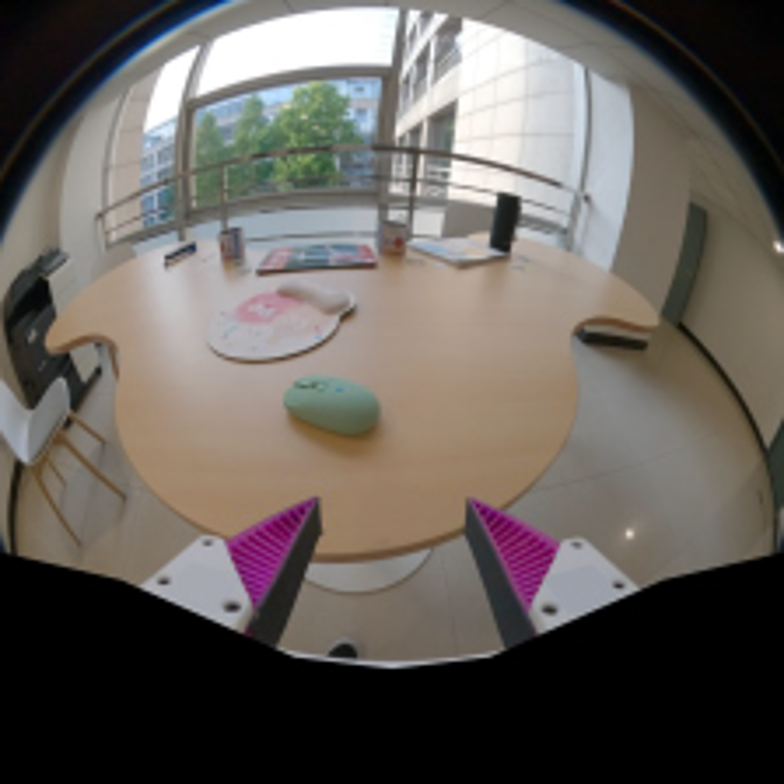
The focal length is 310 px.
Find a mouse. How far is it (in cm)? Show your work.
Location: (341, 407)
Edges: (324, 428), (340, 379)
Size in the image = √((340 − 324)² + (428 − 379)²) = 52 px
Real size ≈ 5.2 cm
Depth = focal length × real size / size in the image = 310 × 5.2 / 52 = 31.0 cm
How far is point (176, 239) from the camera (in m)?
1.732
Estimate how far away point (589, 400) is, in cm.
154.1
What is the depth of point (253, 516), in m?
0.222
